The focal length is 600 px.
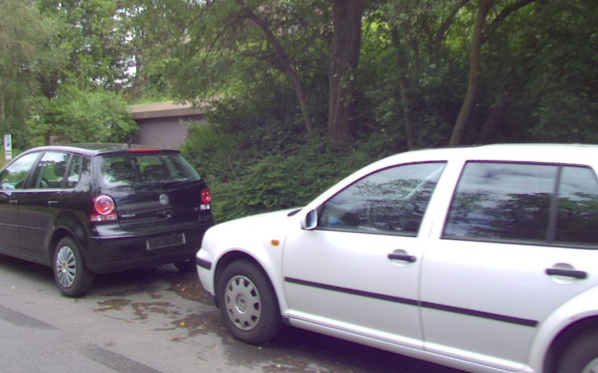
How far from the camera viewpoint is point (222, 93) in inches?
536

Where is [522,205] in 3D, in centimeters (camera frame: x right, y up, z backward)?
(129, -10, -356)

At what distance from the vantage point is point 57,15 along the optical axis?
28157 mm

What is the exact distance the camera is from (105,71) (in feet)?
101

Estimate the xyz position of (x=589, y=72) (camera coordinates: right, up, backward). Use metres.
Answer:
(3.23, 1.24, -6.73)

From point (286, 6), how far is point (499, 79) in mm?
4049

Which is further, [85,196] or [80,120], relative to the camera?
[80,120]

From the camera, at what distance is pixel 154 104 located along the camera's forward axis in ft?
86.4

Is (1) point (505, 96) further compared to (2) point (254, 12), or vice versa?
(2) point (254, 12)

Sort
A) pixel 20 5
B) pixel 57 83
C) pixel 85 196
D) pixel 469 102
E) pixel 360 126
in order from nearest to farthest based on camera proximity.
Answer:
pixel 85 196 < pixel 469 102 < pixel 360 126 < pixel 20 5 < pixel 57 83

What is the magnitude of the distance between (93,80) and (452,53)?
24.5 m

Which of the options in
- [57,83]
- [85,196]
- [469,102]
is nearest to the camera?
[85,196]

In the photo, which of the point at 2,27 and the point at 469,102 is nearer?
the point at 469,102

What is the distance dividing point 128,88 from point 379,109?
24.6 m

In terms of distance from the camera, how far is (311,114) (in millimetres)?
10739

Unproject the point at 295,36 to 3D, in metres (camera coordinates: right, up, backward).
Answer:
(-0.08, 2.85, -11.46)

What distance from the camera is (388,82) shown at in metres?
7.97

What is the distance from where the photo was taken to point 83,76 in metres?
26.2

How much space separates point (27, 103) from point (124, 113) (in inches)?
166

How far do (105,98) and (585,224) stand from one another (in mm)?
24059

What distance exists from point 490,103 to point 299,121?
3228 mm

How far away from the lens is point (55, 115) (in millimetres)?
25194

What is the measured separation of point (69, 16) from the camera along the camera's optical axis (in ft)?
93.7
